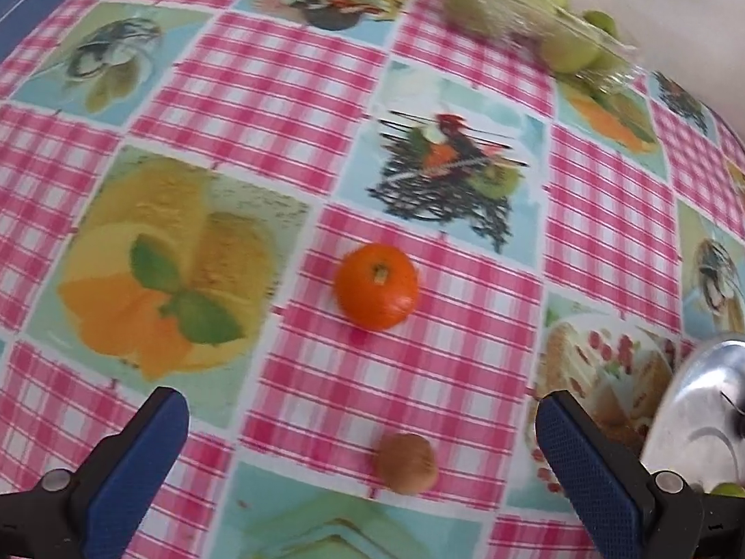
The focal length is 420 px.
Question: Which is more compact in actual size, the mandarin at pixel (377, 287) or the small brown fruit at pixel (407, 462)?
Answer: The small brown fruit

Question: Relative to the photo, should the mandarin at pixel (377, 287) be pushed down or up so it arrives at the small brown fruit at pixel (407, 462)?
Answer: Down

